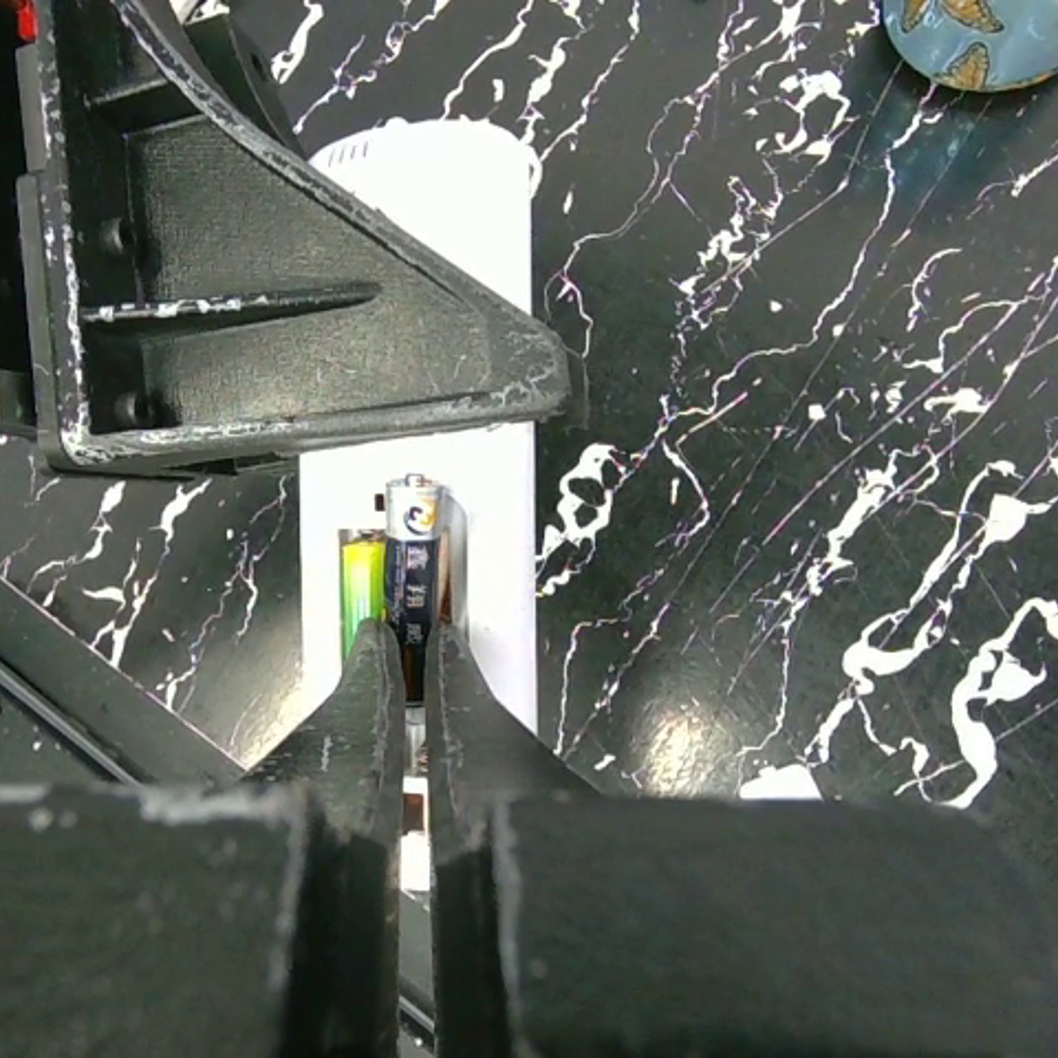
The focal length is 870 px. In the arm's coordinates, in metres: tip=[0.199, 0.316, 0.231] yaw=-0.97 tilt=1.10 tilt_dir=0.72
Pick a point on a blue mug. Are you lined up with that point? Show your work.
Blue mug: at (977, 45)
Spot straight below the gripper: (556, 696)
Gap right in the image ≈ 0.177 m
Gap up in the image ≈ 0.241 m
Image right, in the arm's axes = (cos(yaw), sin(yaw)) = (cos(-0.97), sin(-0.97)) = (0.565, -0.825)
Image up, in the arm's axes = (-sin(yaw), cos(yaw)) = (0.825, 0.565)
Move = gap right · image right + gap up · image up = 0.177 · (0.565, -0.825) + 0.241 · (0.825, 0.565) = (0.299, -0.010) m
Target = tip + move = (0.199, 0.316) + (0.299, -0.010) = (0.498, 0.306) m
Distance to move = √(0.299² + (-0.010)²) = 0.299 m
Lined up (within 0.02 m)? 0.299 ≥ 0.02, so no
